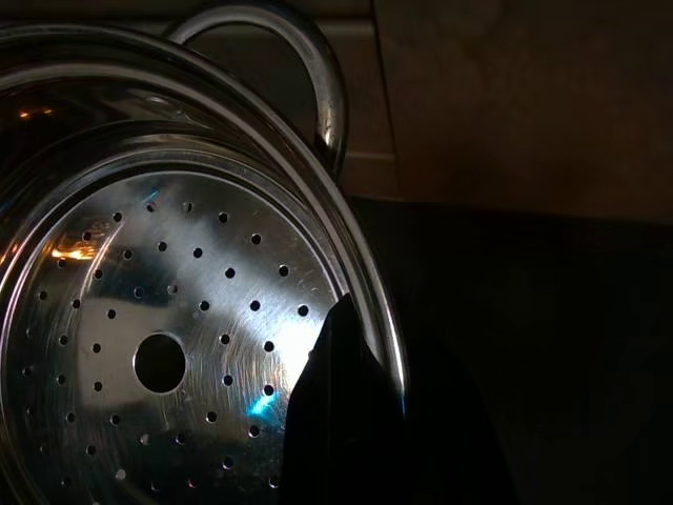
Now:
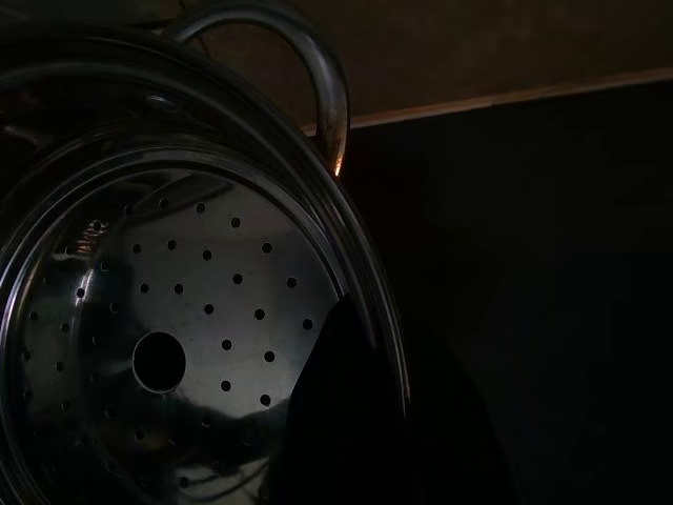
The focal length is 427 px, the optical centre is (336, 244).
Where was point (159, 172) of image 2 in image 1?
moved
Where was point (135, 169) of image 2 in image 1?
moved
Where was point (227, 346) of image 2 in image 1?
moved
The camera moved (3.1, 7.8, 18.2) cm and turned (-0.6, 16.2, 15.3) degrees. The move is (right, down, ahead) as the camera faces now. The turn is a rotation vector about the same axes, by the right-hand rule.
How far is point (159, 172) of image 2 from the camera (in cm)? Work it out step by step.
Same point in image 1: it moved, so can't triangulate
Depth by eye: about 17.6 cm
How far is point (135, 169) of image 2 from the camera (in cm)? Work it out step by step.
Same point in image 1: it moved, so can't triangulate
Depth by eye: about 17.7 cm
